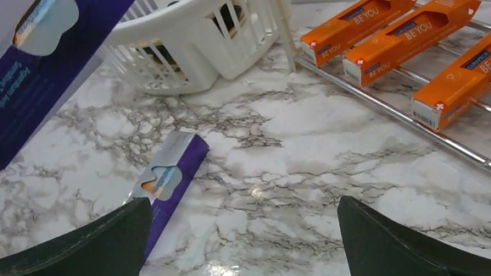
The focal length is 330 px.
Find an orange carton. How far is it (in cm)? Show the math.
Location: (470, 78)
Edge pixels: (461, 56), (489, 90)
Apparent size = √((489 - 461)² + (90 - 56)²) = 44 px
Physical size ≈ 4.4 cm
Depth = focal length × physical size / apparent size = 330 × 4.4 / 44 = 33.0 cm
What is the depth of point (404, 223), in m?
0.328
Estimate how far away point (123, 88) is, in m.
0.675
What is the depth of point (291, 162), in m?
0.420
